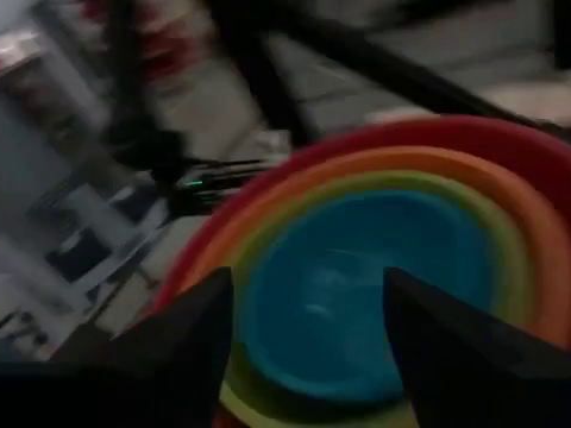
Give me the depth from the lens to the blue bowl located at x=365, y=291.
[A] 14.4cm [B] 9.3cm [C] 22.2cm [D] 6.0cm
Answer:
C
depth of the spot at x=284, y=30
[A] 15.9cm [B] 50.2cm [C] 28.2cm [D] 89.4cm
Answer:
C
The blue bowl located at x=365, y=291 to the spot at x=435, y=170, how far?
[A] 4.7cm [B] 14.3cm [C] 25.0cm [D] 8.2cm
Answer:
D
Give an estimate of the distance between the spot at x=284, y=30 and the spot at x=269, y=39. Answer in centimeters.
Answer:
2.4cm
